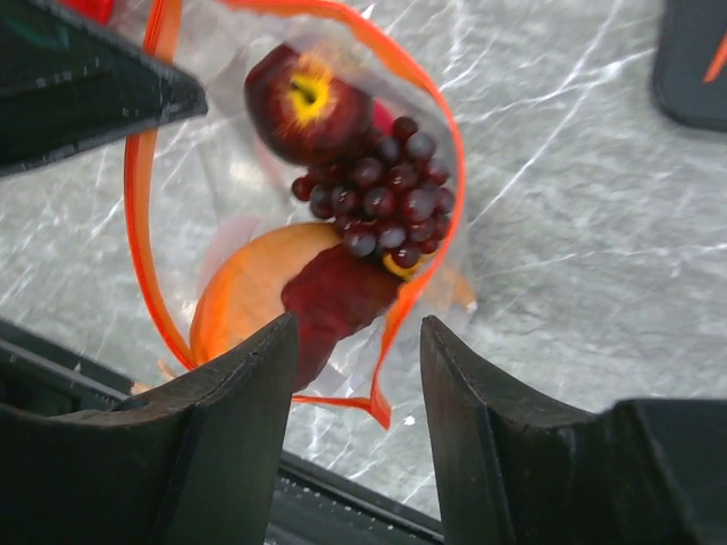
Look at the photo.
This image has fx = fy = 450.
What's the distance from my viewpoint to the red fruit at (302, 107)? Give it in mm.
230
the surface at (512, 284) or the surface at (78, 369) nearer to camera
surface at (512, 284)
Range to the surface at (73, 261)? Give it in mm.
463
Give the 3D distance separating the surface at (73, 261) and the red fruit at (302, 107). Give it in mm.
370
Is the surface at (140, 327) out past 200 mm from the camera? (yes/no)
Yes
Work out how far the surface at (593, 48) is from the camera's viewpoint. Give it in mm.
396
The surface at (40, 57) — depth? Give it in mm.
144
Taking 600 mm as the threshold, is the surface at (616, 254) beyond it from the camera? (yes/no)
No
